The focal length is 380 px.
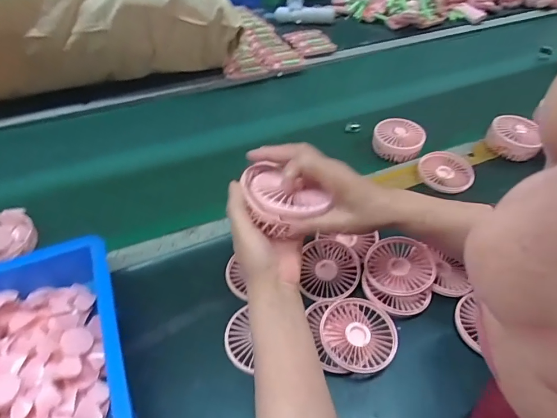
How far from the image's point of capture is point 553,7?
1156mm

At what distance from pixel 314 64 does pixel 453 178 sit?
0.474m

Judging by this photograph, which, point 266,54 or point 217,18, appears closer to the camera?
point 217,18

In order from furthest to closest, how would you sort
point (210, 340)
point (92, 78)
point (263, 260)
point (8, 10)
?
point (92, 78) → point (8, 10) → point (210, 340) → point (263, 260)

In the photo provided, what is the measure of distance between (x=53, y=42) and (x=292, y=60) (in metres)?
0.513

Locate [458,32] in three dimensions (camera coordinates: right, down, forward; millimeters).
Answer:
(493, -484, 1052)

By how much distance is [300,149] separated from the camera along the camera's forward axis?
413mm

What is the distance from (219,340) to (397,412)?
218 millimetres

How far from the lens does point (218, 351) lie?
1.519 ft

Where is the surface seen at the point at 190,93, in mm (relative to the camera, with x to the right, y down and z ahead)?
(-199, -260, 864)

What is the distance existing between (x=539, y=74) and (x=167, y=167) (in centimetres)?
88.2

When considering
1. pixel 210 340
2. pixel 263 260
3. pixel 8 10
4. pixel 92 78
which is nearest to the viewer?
pixel 263 260

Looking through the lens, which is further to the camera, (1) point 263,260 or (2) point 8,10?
(2) point 8,10

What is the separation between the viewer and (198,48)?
2.747ft

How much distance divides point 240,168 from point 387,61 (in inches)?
19.08

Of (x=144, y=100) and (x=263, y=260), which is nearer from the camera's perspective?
(x=263, y=260)

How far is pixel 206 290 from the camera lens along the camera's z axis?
1.655 feet

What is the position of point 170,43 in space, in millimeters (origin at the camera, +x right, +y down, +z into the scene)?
(-228, -349, 810)

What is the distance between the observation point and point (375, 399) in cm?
43.0

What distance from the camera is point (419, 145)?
66.8 cm

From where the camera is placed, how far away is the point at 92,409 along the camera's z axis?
39.4cm

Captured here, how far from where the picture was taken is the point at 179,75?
893mm

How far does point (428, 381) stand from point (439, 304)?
97mm
